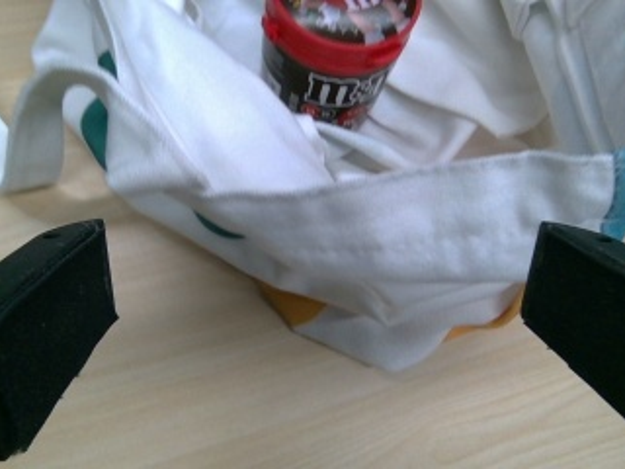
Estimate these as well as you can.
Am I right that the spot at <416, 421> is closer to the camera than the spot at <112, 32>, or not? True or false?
False
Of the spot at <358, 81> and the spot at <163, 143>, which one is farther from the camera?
The spot at <358, 81>
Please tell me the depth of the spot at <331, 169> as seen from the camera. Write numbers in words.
Twenty centimetres
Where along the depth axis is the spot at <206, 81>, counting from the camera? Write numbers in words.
Sixteen centimetres
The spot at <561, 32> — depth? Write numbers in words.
Nineteen centimetres
